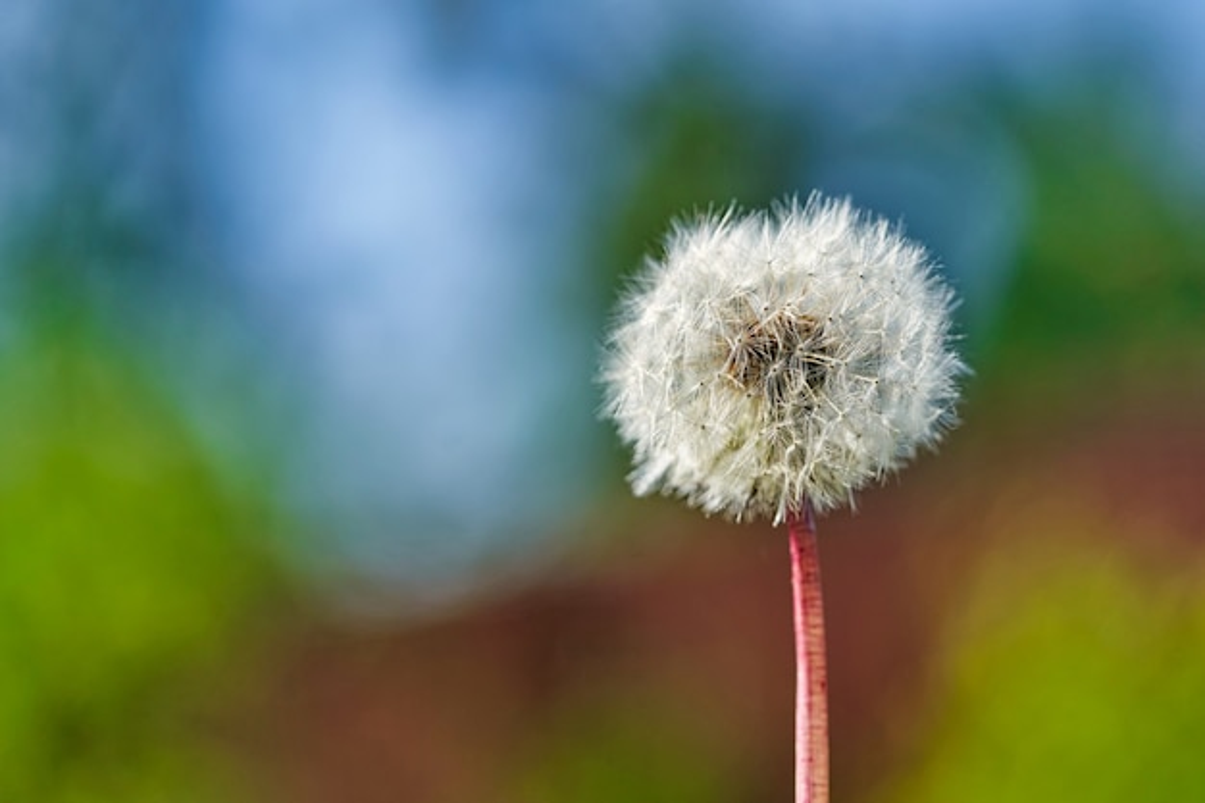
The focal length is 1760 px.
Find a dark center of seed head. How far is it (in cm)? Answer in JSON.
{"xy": [778, 359], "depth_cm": 20.5}
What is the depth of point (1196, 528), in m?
0.270
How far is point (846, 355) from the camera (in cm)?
20.6
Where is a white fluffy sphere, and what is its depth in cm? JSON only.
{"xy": [780, 361], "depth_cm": 20.5}
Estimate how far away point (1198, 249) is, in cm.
27.7
